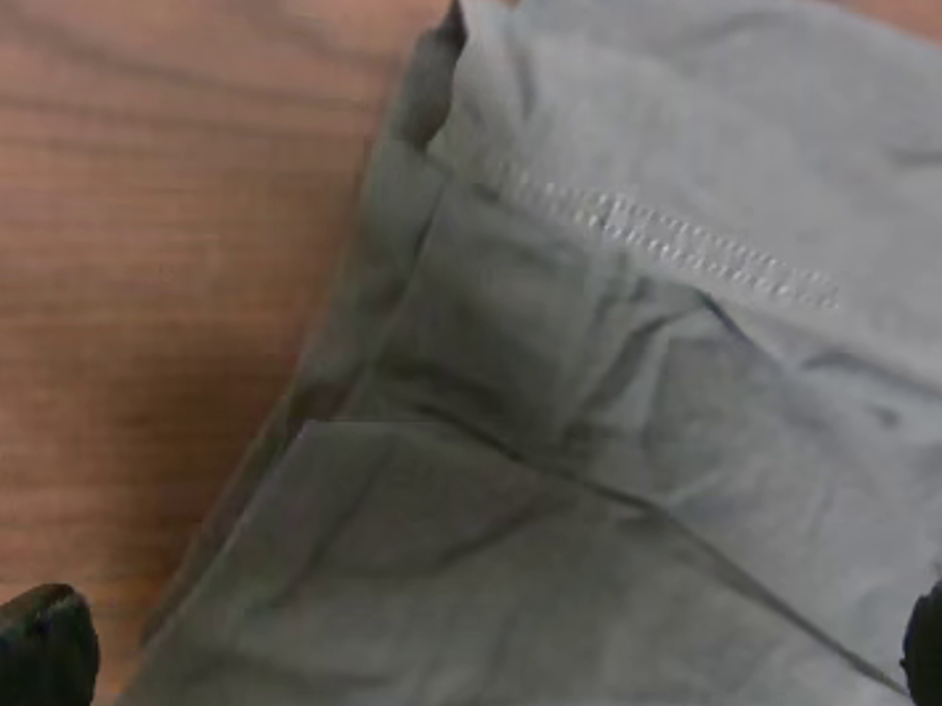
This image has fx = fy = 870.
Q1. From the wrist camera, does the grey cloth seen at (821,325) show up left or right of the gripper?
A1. right

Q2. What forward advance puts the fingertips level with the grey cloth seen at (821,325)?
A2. 7.0 in

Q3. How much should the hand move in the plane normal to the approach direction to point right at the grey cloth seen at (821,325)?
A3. right: 4.0 in, down: 2.0 in

